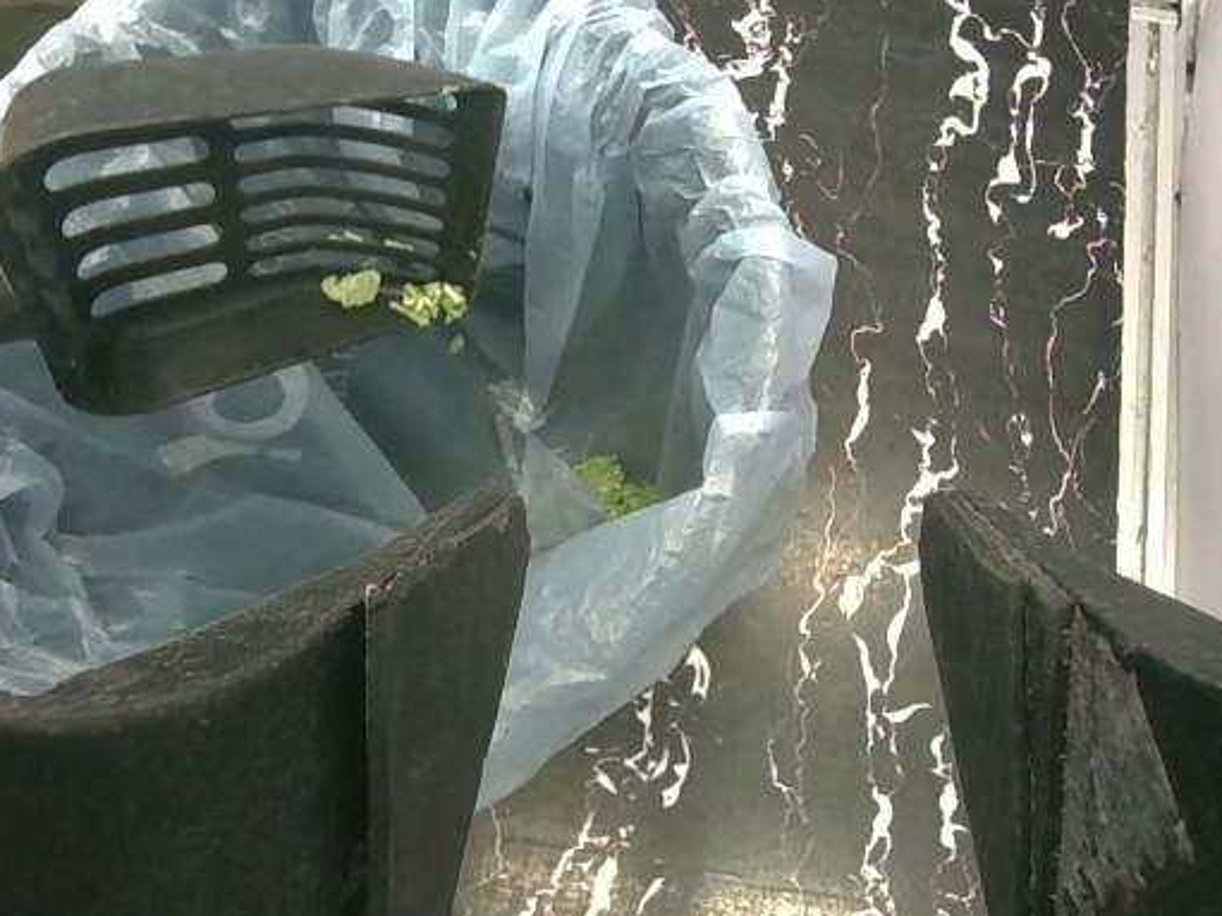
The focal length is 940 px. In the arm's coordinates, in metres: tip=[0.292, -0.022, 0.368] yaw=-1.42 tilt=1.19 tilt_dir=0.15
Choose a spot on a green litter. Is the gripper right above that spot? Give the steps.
Green litter: pixel (611, 484)
Spot straight below the gripper: (703, 557)
Gap right in the image ~ -0.054 m
Gap up in the image ~ 0.072 m
Image right, in the arm's axes = (cos(yaw), sin(yaw)) = (cos(-1.42), sin(-1.42)) = (0.150, -0.989)
Image up, in the arm's axes = (-sin(yaw), cos(yaw)) = (0.989, 0.150)
Move = gap right * image right + gap up * image up = -0.054 * (0.150, -0.989) + 0.072 * (0.989, 0.150) = (0.063, 0.064) m
Target = tip + move = (0.292, -0.022) + (0.063, 0.064) = (0.355, 0.042) m
Length of the move = sqrt(0.063**2 + 0.064**2) = 0.090 m
Lined up (within 0.02 m)? 0.090 >= 0.02, so no
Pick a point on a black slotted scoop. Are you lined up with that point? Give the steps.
Black slotted scoop: pixel (175, 202)
Spot straight below the gripper: (703, 557)
Gap right in the image ~ -0.127 m
Gap up in the image ~ 0.082 m
Image right, in the arm's axes = (cos(yaw), sin(yaw)) = (cos(-1.42), sin(-1.42)) = (0.150, -0.989)
Image up, in the arm's axes = (-sin(yaw), cos(yaw)) = (0.989, 0.150)
Move = gap right * image right + gap up * image up = -0.127 * (0.150, -0.989) + 0.082 * (0.989, 0.150) = (0.062, 0.138) m
Target = tip + move = (0.292, -0.022) + (0.062, 0.138) = (0.354, 0.116) m
Length of the move = sqrt(0.062**2 + 0.138**2) = 0.151 m
Lined up (within 0.02 m)? 0.151 >= 0.02, so no
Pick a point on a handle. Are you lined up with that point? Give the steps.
Handle: pixel (10, 326)
Spot straight below the gripper: (703, 557)
Gap right in the image ~ -0.161 m
Gap up in the image ~ 0.051 m
Image right, in the arm's axes = (cos(yaw), sin(yaw)) = (cos(-1.42), sin(-1.42)) = (0.150, -0.989)
Image up, in the arm's axes = (-sin(yaw), cos(yaw)) = (0.989, 0.150)
Move = gap right * image right + gap up * image up = -0.161 * (0.150, -0.989) + 0.051 * (0.989, 0.150) = (0.026, 0.167) m
Target = tip + move = (0.292, -0.022) + (0.026, 0.167) = (0.318, 0.145) m
Length of the move = sqrt(0.026**2 + 0.167**2) = 0.169 m
Lined up (within 0.02 m)? 0.169 >= 0.02, so no
